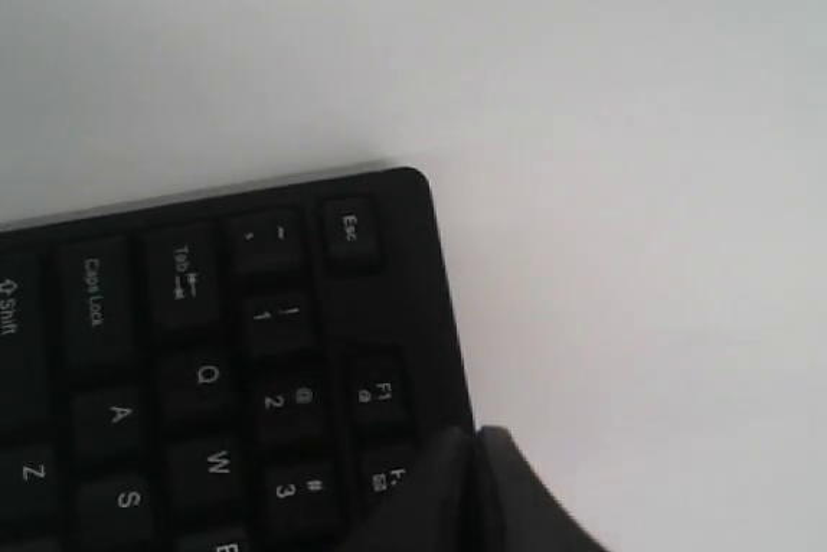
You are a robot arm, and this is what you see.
To center on the keyboard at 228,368, the arm must translate left.
The gap between the jaw tips and the key at 23,375 is about 4.1 inches.
In the pointing direction, the distance still to close between the jaws and the keyboard is 1.6 inches.
